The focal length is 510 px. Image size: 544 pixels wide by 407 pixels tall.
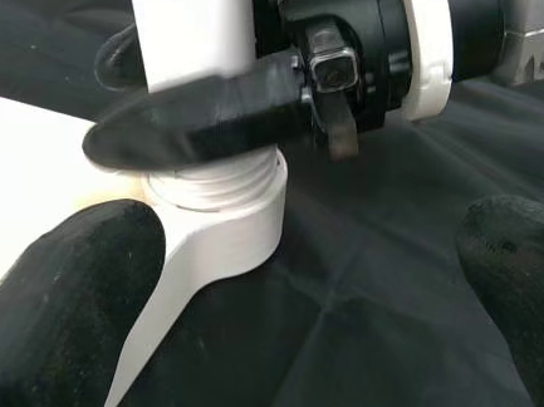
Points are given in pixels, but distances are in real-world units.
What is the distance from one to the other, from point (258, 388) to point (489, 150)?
0.174 m

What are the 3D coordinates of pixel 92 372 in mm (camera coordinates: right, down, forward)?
(-25, 23, 71)

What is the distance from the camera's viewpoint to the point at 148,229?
0.095 m

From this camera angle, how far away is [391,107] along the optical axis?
0.149m

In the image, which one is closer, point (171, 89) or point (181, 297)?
point (171, 89)

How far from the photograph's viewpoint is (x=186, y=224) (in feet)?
0.601

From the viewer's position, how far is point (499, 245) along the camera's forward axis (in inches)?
3.42

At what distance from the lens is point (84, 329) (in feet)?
0.225

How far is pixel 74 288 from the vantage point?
0.227ft

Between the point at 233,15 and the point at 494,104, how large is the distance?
0.666 ft

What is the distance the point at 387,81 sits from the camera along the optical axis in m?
0.139

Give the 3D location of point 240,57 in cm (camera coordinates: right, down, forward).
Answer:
(-1.0, -4.5, 15.6)

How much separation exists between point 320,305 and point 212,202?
61mm

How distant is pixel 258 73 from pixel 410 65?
41mm

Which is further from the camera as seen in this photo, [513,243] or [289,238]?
[289,238]

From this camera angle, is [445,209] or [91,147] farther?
[445,209]

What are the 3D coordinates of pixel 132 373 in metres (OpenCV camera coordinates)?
(-0.048, 0.059, 0.179)

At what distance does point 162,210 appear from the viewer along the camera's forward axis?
0.188 m

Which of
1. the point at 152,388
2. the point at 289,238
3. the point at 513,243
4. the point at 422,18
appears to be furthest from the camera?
the point at 289,238

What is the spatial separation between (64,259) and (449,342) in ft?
0.520

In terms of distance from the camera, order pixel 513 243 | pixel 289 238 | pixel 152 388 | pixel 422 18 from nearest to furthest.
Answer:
pixel 513 243 < pixel 422 18 < pixel 152 388 < pixel 289 238

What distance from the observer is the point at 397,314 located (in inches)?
7.89

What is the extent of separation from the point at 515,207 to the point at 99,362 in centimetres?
7.2
